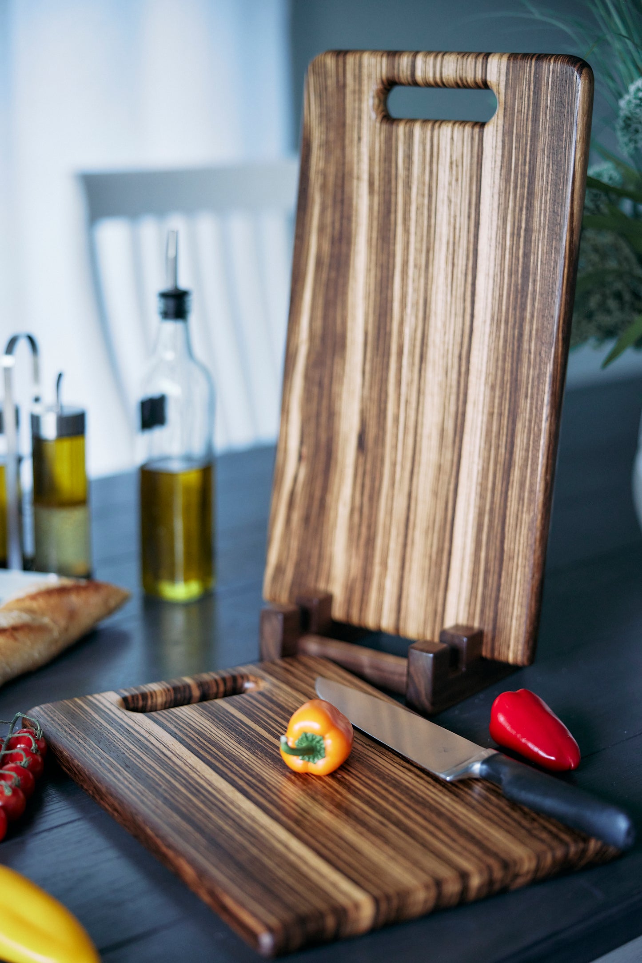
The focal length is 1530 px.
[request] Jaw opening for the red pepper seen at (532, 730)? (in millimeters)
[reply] 36 millimeters
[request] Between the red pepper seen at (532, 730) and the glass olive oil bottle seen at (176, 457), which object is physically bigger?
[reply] The glass olive oil bottle
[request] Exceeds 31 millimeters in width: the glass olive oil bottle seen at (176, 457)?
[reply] Yes
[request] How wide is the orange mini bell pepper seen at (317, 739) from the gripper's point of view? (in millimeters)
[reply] 43 millimeters
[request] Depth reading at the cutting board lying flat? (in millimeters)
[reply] 926 millimeters
